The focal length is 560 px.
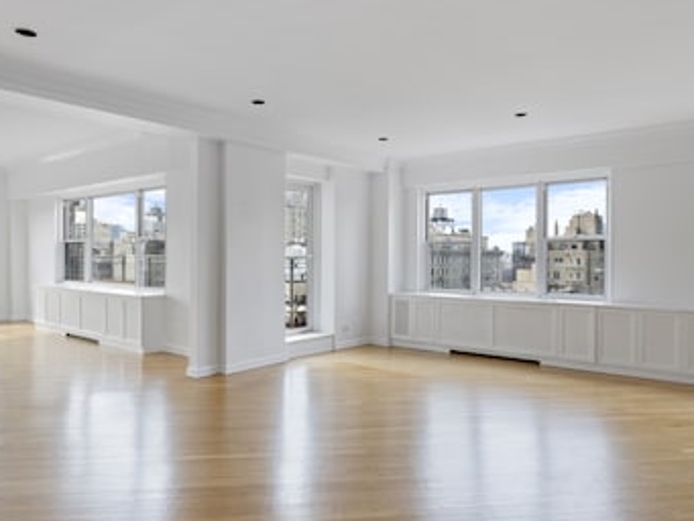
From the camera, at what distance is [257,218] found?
6224mm

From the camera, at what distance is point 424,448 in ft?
11.9

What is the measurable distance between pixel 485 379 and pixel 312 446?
2613 mm

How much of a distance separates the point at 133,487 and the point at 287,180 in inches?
186

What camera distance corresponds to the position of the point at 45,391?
5138mm

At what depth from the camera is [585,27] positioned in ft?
10.8

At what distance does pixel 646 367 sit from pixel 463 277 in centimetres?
261

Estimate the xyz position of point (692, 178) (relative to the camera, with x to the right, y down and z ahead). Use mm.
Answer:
(3599, -856, 5691)

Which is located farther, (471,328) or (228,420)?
(471,328)

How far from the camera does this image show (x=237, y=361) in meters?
5.99

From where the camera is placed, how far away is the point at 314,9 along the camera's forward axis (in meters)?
3.10

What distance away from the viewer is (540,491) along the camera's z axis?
117 inches

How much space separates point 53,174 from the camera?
348 inches

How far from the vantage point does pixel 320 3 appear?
9.89 feet

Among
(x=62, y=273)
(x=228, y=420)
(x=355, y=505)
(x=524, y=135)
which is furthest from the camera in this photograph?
(x=62, y=273)

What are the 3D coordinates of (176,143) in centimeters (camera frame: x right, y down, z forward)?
(-211, -146, 699)

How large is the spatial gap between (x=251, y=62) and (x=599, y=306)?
4.47 metres

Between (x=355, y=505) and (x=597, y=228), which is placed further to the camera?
(x=597, y=228)

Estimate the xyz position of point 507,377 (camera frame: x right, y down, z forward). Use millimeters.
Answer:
(1691, 1225, 5809)

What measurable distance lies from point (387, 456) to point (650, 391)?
3113mm

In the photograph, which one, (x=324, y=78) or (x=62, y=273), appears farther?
(x=62, y=273)

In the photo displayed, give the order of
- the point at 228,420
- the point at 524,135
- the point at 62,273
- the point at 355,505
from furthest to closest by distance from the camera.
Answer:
the point at 62,273
the point at 524,135
the point at 228,420
the point at 355,505

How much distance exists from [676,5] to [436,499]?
2.93m
